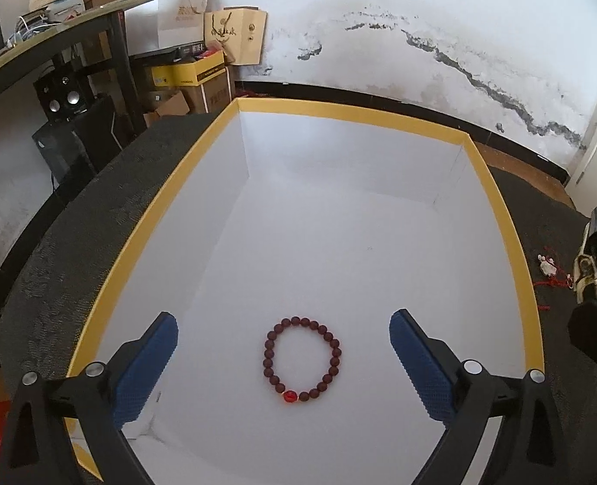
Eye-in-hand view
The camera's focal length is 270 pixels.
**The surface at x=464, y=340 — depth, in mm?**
~181 mm

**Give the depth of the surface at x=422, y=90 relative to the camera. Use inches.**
~47.1 in

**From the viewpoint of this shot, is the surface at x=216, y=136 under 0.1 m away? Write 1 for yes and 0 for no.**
0

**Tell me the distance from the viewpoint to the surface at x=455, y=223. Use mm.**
~236 mm

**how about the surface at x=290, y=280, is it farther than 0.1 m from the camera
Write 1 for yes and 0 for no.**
1

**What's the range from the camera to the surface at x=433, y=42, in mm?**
~958 mm

